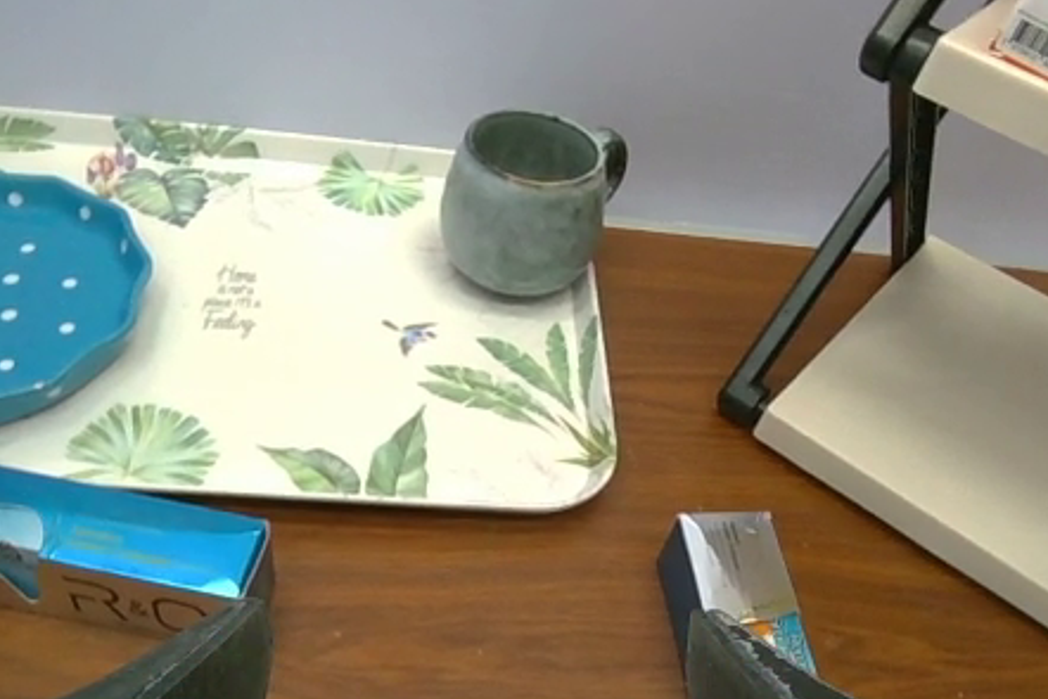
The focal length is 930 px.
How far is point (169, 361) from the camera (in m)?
0.495
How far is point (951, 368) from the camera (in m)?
0.554
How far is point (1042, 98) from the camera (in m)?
0.345
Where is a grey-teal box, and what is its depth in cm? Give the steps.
Pixel: (738, 581)
Edges: (669, 615), (790, 580)
Apparent size = √((790 − 669)² + (615 − 580)²) = 126 px
Actual size ≈ 5.8 cm
Distance from the camera = focal length × actual size / apparent size = 930 × 5.8 / 126 = 42.8 cm
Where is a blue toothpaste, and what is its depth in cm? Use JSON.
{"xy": [27, 534], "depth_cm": 37.1}
